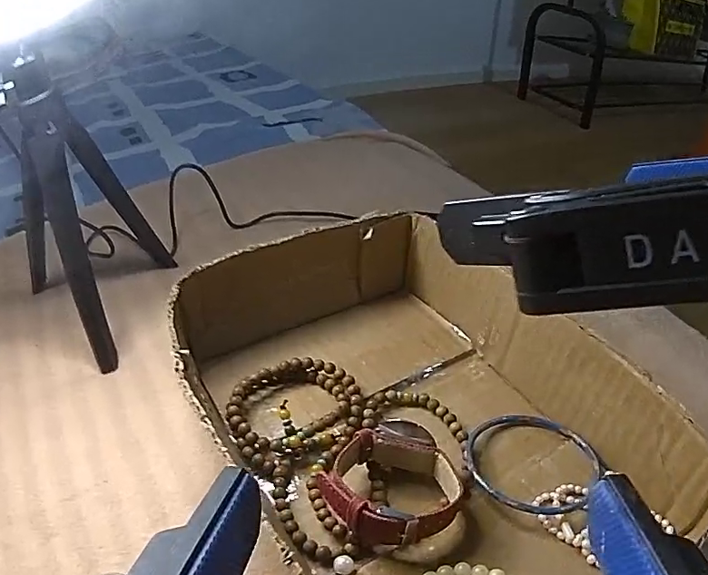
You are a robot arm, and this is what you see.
need distance the open cardboard box near (644, 387) to the red-brown strap near (389, 524)
Answer:
Approx. 0.14 metres.
What is the depth value of pixel (141, 4)?
Answer:
Approx. 1.36 metres.
Of the two, pixel (113, 300) and the red-brown strap near (389, 524), which one is farther back?
Answer:
Pixel (113, 300).
Assess if the open cardboard box near (644, 387) is at a larger distance from the camera than pixel (126, 394).
Answer:
No.
Tell me the distance between the camera and pixel (443, 69).
Answer:
Approx. 1.99 metres.
Say the depth of pixel (413, 36).
Answer:
Approx. 1.85 metres.
Is pixel (580, 132) or is pixel (485, 162) the farther one from the camera?
Answer:
Pixel (580, 132).
Length of the straight line joining pixel (126, 394) and pixel (580, 132)?
Answer:
Approx. 1.67 metres.
